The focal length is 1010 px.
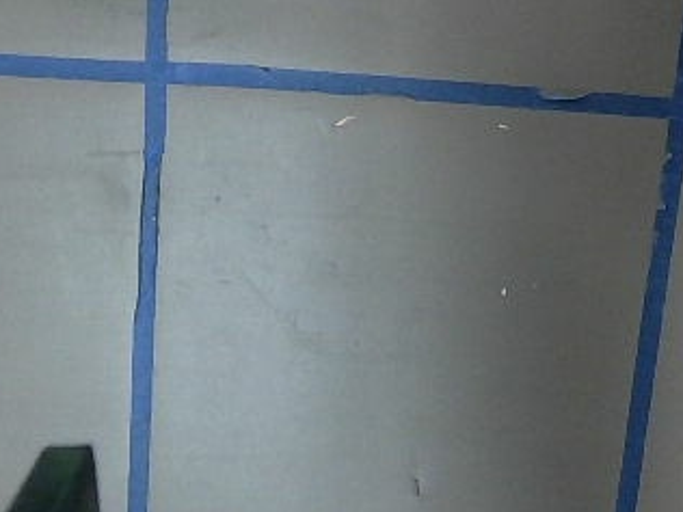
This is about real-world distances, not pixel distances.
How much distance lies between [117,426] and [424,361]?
15.3 cm

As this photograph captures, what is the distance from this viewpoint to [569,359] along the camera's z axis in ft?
1.58

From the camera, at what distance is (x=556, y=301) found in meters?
0.48

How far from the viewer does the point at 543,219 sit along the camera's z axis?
468 mm

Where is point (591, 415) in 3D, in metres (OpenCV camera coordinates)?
(0.119, 0.076, 0.489)

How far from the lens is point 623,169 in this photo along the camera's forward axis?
1.514 ft

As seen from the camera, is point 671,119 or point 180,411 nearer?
point 671,119

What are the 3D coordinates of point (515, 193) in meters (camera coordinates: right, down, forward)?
(0.080, -0.029, 0.465)

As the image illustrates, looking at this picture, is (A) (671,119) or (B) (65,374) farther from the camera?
(B) (65,374)

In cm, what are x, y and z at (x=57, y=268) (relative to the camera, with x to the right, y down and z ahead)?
(-13.5, 0.6, 48.1)

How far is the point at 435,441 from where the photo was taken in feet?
1.62

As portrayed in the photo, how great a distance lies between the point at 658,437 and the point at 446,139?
6.96 inches

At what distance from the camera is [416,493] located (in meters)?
0.50

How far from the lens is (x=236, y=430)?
496mm

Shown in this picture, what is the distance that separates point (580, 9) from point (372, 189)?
0.401 ft

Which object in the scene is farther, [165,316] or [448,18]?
[165,316]

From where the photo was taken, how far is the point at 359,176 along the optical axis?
0.47m

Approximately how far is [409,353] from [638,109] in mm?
154

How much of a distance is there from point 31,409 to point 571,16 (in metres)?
0.32

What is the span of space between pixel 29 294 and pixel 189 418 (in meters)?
0.10

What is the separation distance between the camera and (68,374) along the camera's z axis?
492mm
